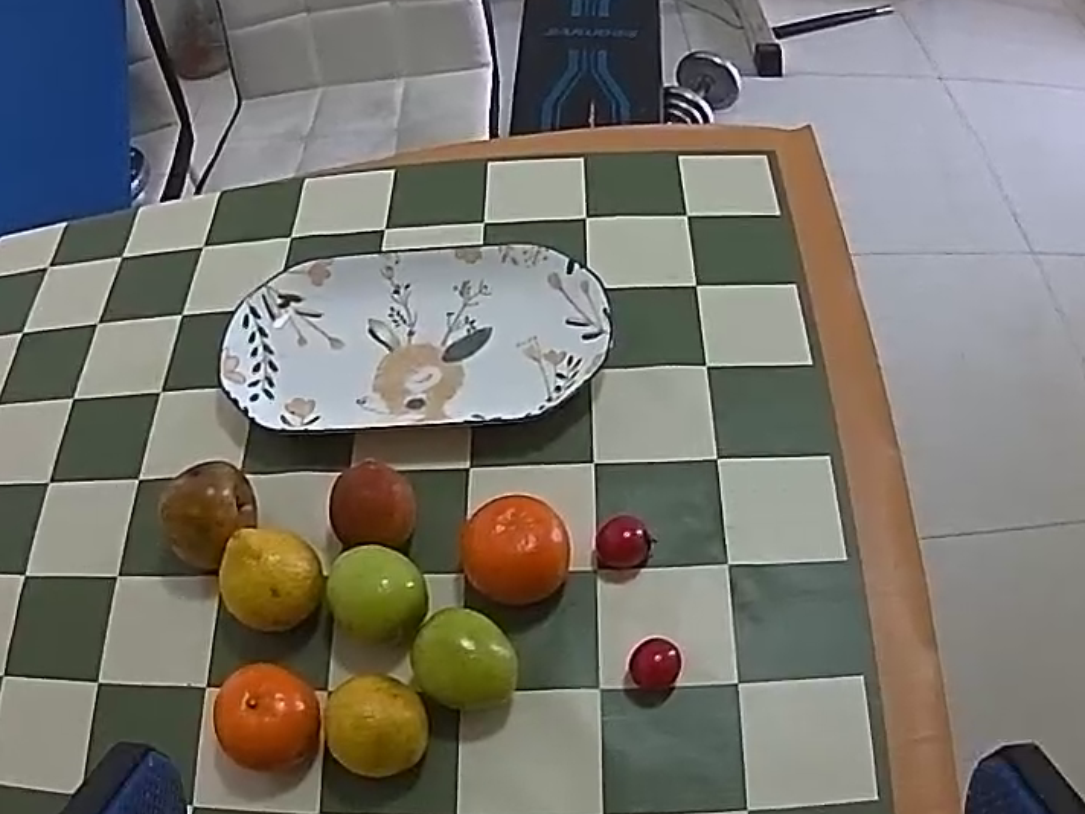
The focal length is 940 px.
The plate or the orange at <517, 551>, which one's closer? Looks like the orange.
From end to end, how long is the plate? It's about 27.7 cm long.
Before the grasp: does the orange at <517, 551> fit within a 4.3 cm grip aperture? No.
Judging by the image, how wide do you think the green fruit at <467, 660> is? 5.6 cm or so.
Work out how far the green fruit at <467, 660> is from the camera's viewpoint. Around 49.3 cm.
